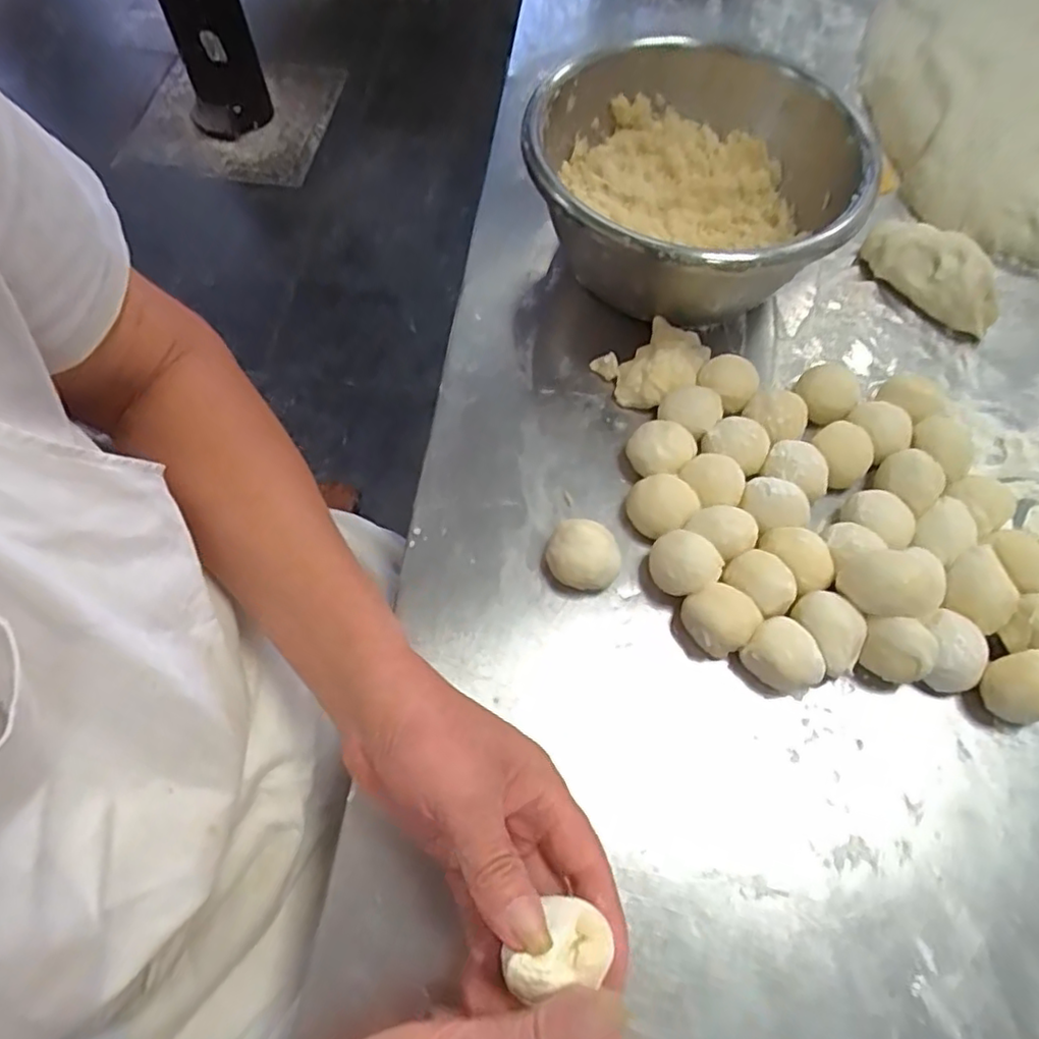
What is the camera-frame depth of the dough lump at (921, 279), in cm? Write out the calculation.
Opposite edges: (874, 226), (997, 316)
True size parallel to the image plane ~ 12.1 cm
Size in pixels = sqrt((997 - 874)**2 + (316 - 226)**2) = 152 px
Focal length ~ 660 px
Depth = focal length * true size / size in pixels = 660 * 12.1 / 152 = 52.5 cm
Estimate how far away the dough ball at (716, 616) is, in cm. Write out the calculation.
Opposite edges: (688, 595), (736, 652)
True size parallel to the image plane ~ 4.6 cm
Size in pixels = sqrt((736 - 688)**2 + (652 - 595)**2) = 75 px
Depth = focal length * true size / size in pixels = 660 * 4.6 / 75 = 40.5 cm
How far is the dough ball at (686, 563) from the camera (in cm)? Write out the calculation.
Opposite edges: (647, 562), (724, 562)
True size parallel to the image plane ~ 4.8 cm
Size in pixels = 724 - 647 = 77 px
Depth = focal length * true size / size in pixels = 660 * 4.8 / 77 = 41.1 cm
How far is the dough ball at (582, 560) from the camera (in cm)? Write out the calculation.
Opposite edges: (543, 557), (621, 556)
True size parallel to the image plane ~ 4.9 cm
Size in pixels = sqrt((621 - 543)**2 + (557 - 556)**2) = 78 px
Depth = focal length * true size / size in pixels = 660 * 4.9 / 78 = 41.5 cm
